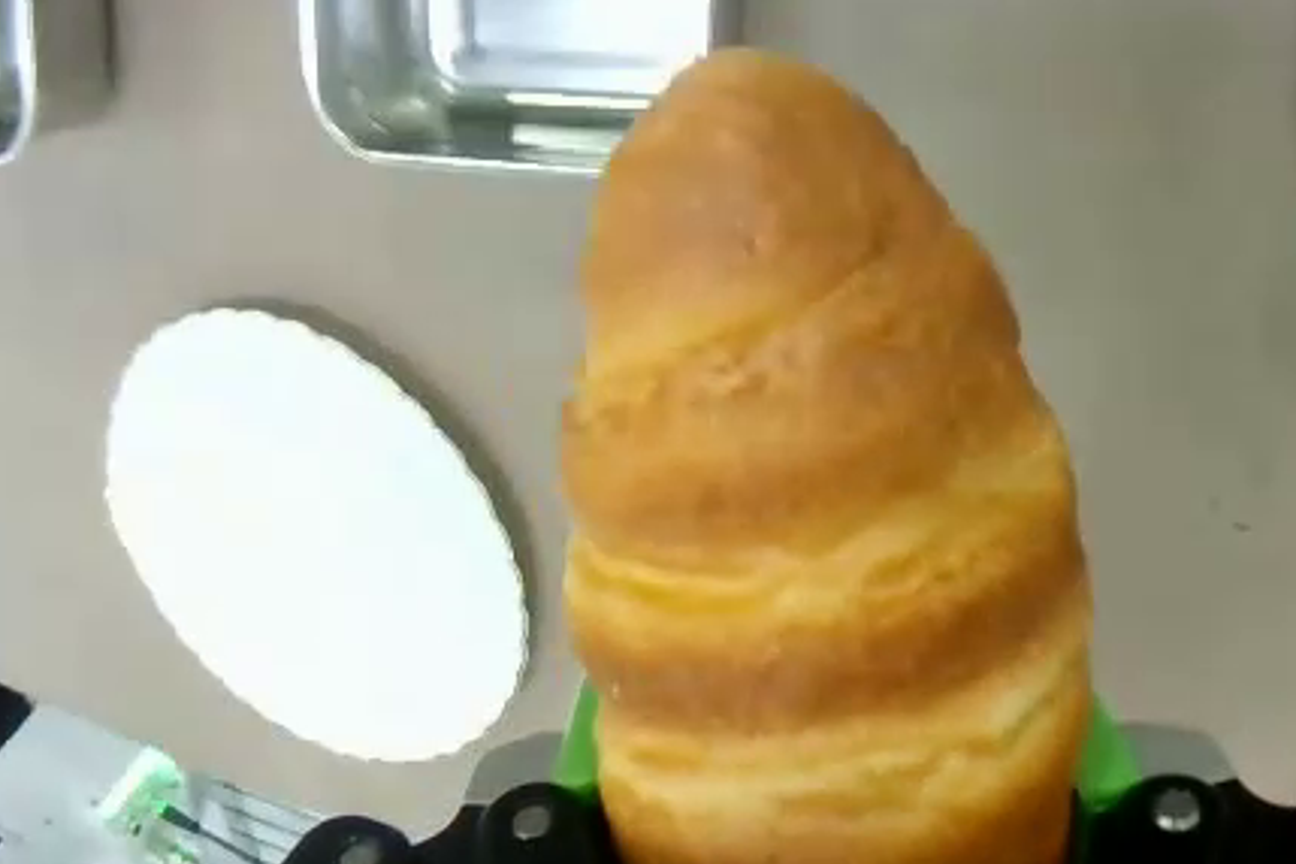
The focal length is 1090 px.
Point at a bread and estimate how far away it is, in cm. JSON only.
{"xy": [826, 581], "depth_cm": 9.3}
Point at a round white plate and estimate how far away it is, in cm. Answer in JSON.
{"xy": [309, 530], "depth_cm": 43.7}
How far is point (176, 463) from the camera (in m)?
0.437
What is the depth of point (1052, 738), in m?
0.102
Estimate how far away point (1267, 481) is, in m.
0.341
